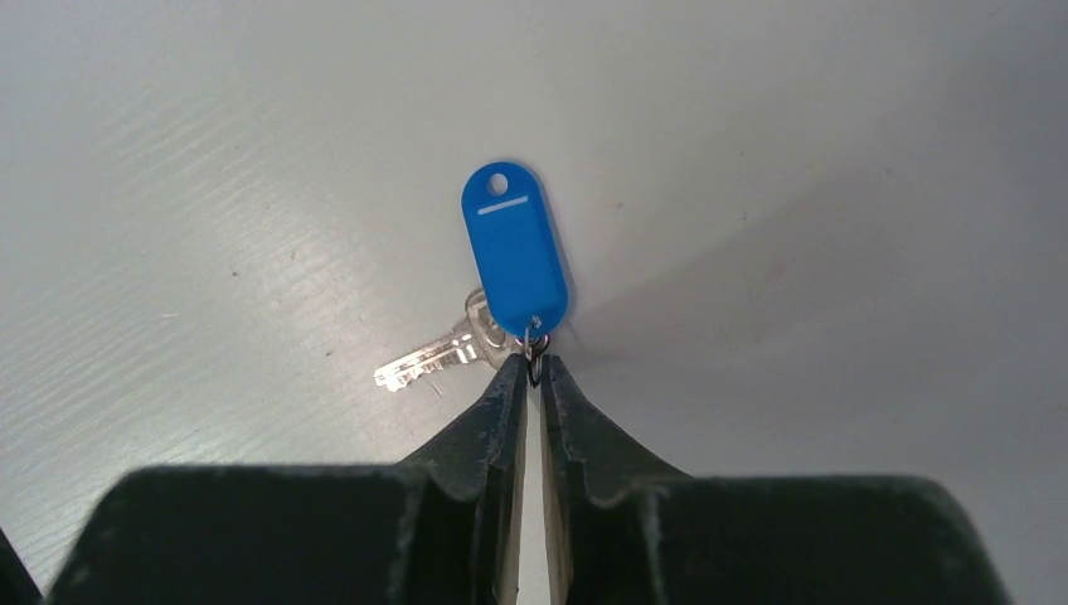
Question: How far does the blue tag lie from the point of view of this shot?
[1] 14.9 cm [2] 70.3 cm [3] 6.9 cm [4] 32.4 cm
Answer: [1] 14.9 cm

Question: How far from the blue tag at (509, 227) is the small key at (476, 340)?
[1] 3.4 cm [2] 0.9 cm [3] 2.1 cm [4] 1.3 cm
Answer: [1] 3.4 cm

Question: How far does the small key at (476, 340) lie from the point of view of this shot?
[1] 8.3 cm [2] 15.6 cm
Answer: [2] 15.6 cm

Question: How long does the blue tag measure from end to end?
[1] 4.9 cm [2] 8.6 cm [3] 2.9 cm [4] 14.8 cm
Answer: [1] 4.9 cm

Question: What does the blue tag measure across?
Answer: 2.2 cm

